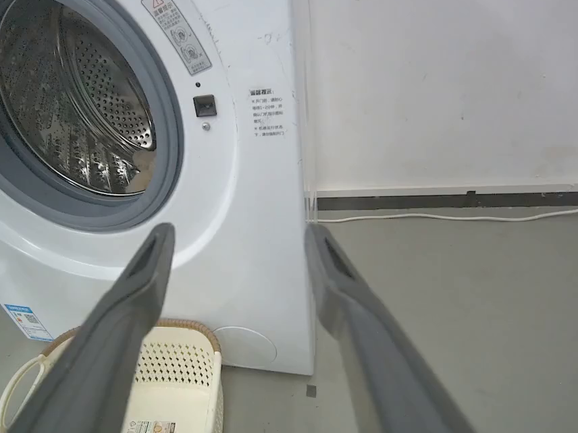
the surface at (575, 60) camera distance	29 inches
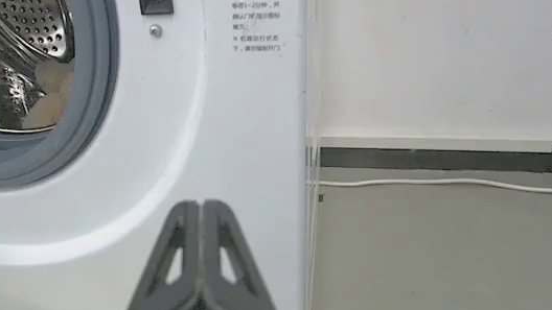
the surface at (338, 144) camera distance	38 inches
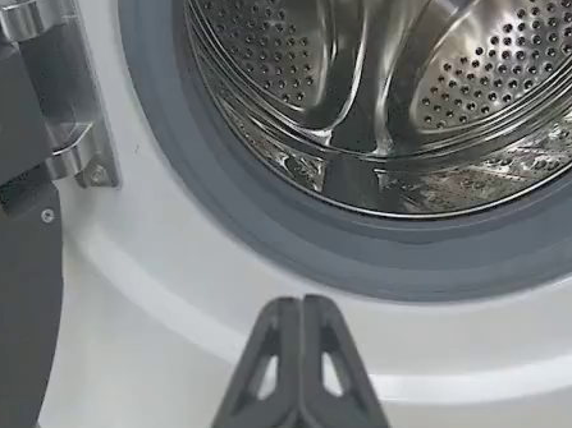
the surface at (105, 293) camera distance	16 inches
